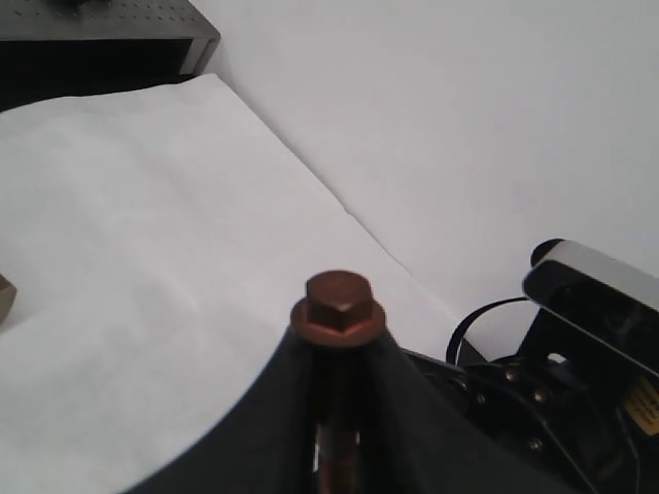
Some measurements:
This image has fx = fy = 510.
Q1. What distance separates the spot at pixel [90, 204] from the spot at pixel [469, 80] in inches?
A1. 18.1 inches

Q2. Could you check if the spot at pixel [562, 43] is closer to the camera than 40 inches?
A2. Yes

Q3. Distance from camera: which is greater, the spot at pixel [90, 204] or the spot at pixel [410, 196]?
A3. The spot at pixel [410, 196]

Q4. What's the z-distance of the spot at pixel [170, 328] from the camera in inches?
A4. 19.3 inches

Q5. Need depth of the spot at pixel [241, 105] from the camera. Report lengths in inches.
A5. 32.1 inches

